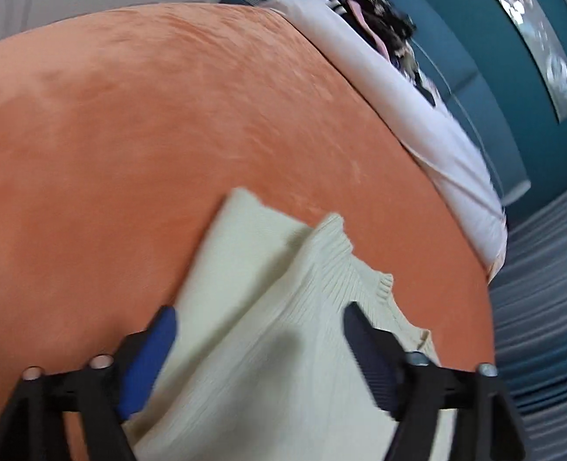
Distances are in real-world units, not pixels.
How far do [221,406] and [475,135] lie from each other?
2.05 meters

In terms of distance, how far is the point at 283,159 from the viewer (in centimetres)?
31.7

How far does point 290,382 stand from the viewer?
174 millimetres

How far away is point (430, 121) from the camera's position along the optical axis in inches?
31.96

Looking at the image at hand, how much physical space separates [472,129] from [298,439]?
2.00 meters

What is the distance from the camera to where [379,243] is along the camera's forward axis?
0.40 metres

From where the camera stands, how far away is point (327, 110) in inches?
19.86

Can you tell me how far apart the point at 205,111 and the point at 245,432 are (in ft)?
0.95

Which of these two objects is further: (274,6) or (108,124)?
(274,6)

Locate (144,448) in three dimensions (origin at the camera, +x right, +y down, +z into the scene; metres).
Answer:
(-0.071, 0.119, 0.094)

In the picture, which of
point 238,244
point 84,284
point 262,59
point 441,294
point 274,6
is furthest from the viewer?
point 274,6

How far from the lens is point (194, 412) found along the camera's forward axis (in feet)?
0.40

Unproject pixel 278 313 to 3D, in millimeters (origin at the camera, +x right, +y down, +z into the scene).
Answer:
(-3, 62, 194)

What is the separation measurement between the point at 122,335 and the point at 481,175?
5.075ft

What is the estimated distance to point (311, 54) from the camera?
672 millimetres

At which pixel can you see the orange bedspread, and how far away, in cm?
(127, 159), 17.6 cm

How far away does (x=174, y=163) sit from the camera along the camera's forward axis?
0.21m

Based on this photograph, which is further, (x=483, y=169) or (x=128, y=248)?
(x=483, y=169)
